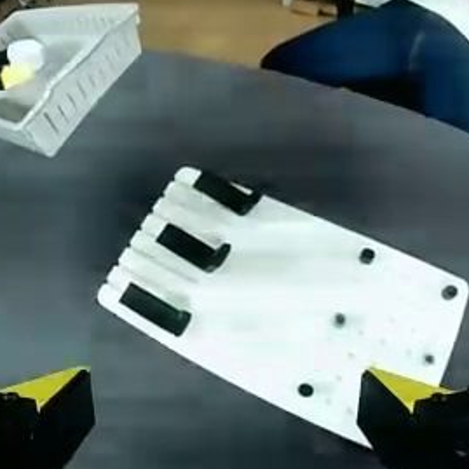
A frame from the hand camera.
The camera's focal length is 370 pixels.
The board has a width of 159 millimetres.
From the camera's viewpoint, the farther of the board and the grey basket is the grey basket.
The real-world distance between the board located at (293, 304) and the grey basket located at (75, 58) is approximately 373 millimetres.
